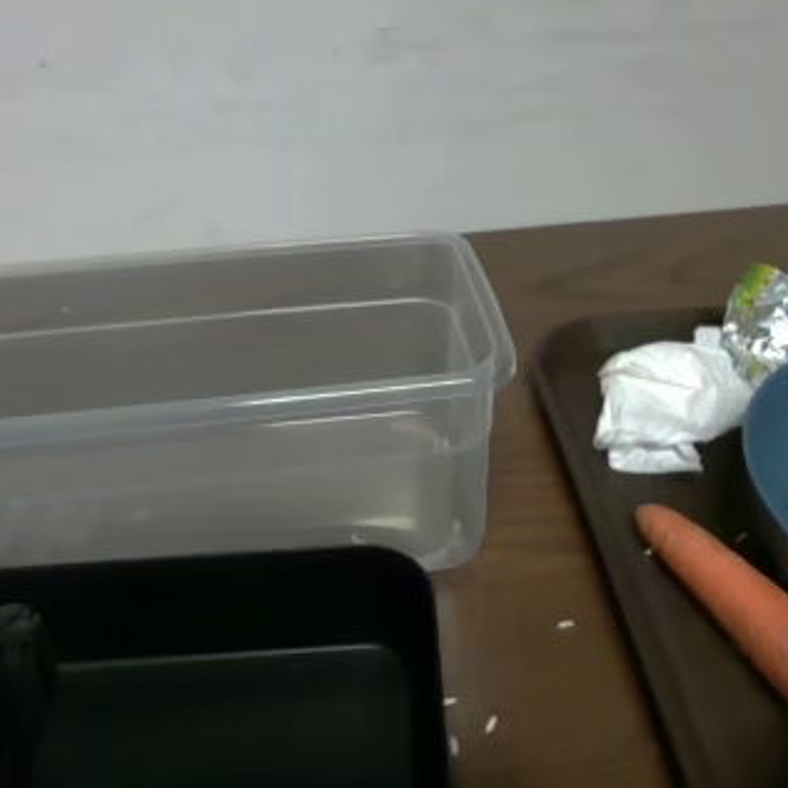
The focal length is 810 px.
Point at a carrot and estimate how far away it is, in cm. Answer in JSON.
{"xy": [761, 617], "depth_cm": 27.3}
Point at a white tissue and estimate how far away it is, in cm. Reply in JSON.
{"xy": [677, 395], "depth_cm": 39.8}
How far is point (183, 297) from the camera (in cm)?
37.7
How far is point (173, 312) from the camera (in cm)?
38.0
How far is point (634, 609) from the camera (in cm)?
30.1
